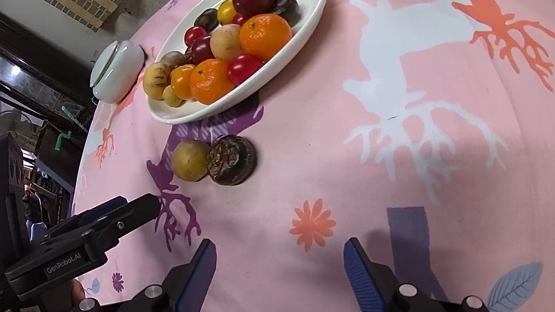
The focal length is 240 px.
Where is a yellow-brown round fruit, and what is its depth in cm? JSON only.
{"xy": [189, 159], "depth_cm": 19.8}
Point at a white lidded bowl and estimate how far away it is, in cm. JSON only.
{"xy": [115, 70], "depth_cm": 34.5}
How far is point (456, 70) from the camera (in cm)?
12.4
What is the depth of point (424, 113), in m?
0.13
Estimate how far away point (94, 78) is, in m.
0.34
